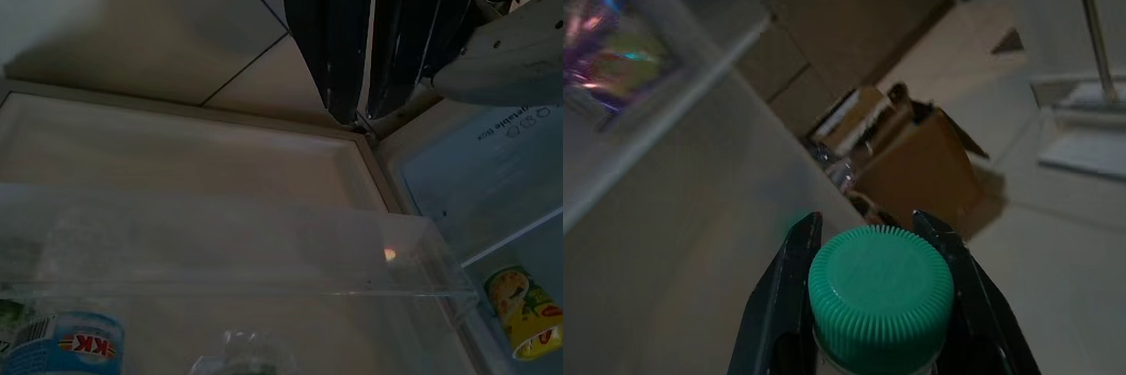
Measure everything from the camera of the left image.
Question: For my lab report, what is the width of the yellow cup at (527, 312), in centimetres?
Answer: 6.8

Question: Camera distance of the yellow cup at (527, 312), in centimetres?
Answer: 50.9

